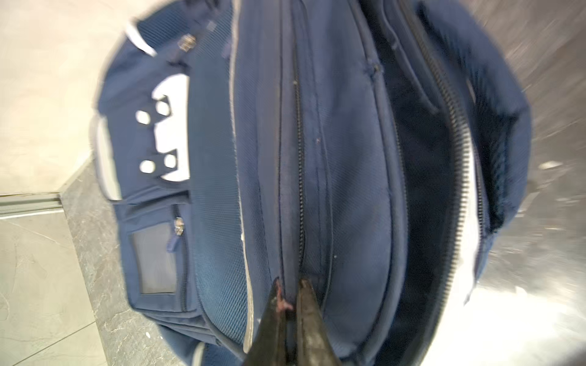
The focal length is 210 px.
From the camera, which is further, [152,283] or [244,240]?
[152,283]

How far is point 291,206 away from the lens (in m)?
0.092

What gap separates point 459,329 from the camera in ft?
0.630

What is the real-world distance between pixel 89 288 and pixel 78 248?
88 mm

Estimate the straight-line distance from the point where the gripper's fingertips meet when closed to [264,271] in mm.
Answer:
15

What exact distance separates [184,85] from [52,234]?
53.7 cm

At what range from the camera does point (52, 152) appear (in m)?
0.411

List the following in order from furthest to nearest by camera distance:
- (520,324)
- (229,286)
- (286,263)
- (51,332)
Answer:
(51,332), (520,324), (229,286), (286,263)

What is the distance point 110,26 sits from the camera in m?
0.268

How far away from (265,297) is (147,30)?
0.995 feet

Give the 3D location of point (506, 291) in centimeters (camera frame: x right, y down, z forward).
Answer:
(18.7, 9.5, 17.9)

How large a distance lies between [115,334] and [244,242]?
1.683 ft

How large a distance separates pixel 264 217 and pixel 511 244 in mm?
222

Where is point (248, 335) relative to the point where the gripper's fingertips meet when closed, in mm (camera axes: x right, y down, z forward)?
(-23, 29, 14)

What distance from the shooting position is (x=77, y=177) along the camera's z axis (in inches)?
17.96

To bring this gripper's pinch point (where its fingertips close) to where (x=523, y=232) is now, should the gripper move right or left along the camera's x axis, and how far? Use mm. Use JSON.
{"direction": "right", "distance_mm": 198}

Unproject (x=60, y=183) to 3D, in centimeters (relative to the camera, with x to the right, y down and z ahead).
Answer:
(-55.0, 1.8, 48.5)

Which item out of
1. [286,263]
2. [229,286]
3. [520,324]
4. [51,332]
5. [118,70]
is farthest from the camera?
[51,332]

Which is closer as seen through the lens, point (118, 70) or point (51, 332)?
point (118, 70)

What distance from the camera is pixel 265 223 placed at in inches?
3.77

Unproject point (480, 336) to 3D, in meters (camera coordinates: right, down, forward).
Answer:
(0.171, 0.137, 0.186)

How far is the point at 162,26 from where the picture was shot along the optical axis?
238 millimetres

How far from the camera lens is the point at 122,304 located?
1.285 ft

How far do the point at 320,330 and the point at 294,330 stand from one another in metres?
0.011

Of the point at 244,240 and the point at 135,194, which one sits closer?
the point at 244,240

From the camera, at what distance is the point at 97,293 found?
428mm

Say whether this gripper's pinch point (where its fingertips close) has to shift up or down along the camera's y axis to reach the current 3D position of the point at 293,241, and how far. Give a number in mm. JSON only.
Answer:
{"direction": "up", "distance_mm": 24}
